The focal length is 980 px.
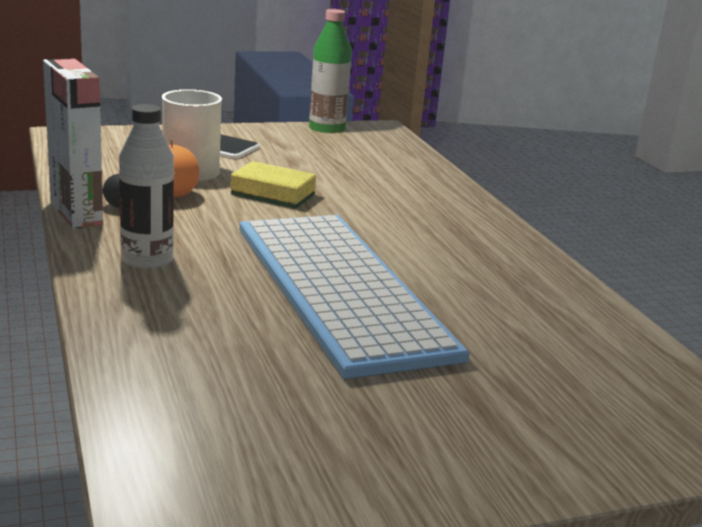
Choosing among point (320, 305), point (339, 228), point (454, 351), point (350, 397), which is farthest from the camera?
point (339, 228)

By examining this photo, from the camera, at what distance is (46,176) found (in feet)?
4.32

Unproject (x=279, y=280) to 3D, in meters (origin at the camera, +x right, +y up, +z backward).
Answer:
(-0.078, -0.019, -1.059)

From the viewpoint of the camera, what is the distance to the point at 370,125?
1667 millimetres

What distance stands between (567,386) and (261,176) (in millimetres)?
547

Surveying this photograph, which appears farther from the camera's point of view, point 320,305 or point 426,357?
point 320,305

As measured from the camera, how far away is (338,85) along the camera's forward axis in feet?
5.17

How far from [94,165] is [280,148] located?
1.360ft

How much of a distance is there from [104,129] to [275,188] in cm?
39.3

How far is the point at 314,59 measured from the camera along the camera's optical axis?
1573mm

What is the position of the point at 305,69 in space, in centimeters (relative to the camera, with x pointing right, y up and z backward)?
(-13.2, 56.3, -284.4)

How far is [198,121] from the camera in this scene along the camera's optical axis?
1314 millimetres

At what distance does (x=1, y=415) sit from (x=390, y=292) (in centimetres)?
132.6

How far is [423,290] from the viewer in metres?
1.09

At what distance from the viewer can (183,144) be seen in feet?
4.34

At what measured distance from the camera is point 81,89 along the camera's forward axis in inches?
43.41

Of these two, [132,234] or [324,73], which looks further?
[324,73]
